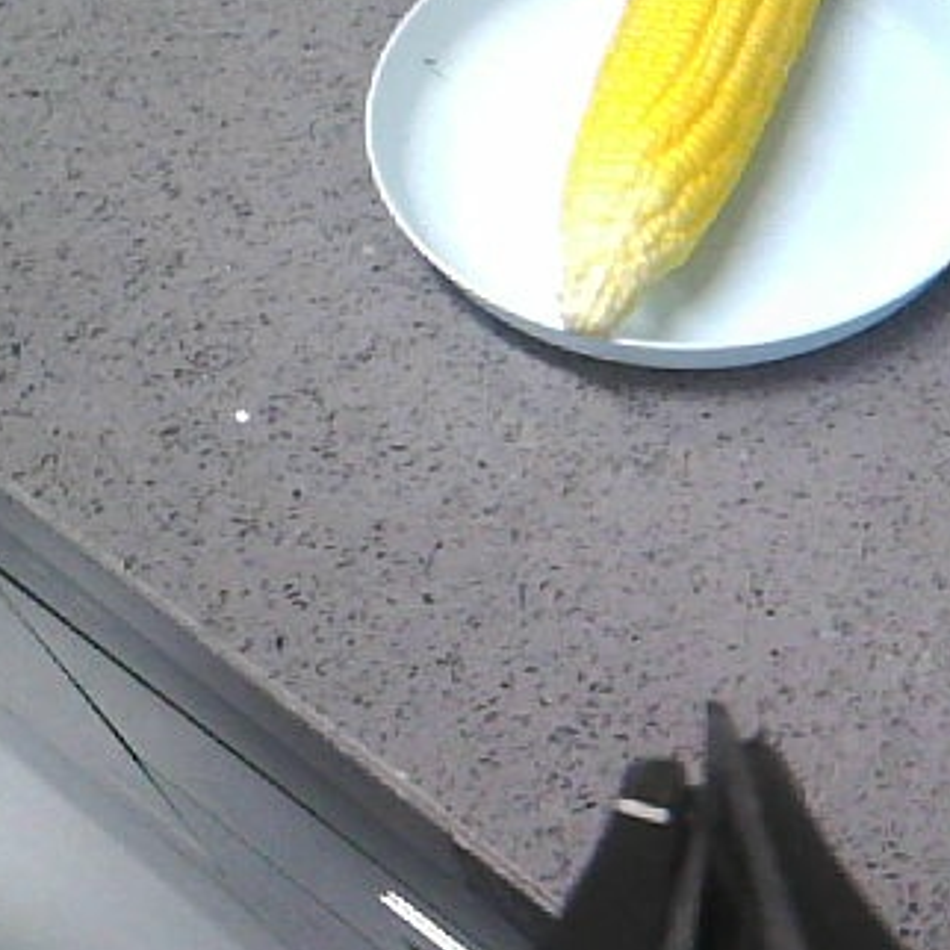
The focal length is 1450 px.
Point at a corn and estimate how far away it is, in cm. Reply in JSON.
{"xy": [724, 1], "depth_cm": 39.1}
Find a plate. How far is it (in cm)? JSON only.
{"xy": [880, 169], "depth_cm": 41.9}
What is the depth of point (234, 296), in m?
0.397
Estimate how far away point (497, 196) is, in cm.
41.3
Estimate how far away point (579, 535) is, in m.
0.353
